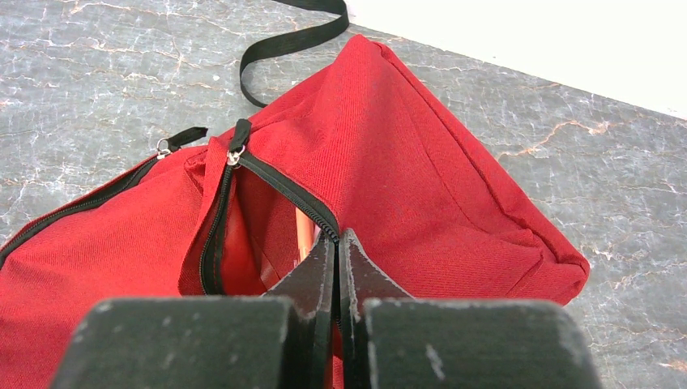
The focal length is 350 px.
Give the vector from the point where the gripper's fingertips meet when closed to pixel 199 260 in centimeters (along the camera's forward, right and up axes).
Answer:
(7.4, -8.9, -2.5)

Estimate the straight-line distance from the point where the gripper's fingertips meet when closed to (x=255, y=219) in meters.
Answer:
0.126

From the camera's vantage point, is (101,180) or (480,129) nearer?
(101,180)

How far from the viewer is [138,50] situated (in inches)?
17.79

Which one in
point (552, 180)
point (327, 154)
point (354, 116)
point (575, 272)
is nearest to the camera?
point (327, 154)

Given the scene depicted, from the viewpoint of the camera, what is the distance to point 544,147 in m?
0.441

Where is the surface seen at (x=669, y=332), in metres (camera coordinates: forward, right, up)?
(0.373, 0.352, -0.147)

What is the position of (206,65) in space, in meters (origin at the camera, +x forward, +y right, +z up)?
(0.450, -0.175, 0.169)

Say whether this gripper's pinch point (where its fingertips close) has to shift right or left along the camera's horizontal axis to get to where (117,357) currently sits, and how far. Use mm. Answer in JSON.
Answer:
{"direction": "left", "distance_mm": 18}

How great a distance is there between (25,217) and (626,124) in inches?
28.83

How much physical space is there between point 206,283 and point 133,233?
70mm

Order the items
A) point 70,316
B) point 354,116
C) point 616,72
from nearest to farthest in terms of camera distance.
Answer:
point 354,116
point 70,316
point 616,72

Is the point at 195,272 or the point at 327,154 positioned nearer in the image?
the point at 327,154

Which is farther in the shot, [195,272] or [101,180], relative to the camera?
[101,180]

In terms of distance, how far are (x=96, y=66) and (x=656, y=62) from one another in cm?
70.8

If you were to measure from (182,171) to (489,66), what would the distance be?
0.424 metres

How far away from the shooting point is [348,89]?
0.228 metres

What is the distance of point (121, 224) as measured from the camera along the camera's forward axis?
0.246 m

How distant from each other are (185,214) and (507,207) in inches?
10.43

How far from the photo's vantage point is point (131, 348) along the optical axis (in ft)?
0.103

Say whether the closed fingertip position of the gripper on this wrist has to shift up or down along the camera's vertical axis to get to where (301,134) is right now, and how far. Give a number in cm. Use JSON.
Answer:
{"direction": "up", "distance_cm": 5.3}

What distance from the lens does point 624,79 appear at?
47.2 cm

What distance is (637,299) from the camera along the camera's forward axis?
0.383 m

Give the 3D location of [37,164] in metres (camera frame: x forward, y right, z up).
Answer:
(0.390, -0.342, 0.035)

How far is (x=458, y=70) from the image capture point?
0.474 metres

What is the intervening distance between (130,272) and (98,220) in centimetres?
4.4

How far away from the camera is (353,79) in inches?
9.24
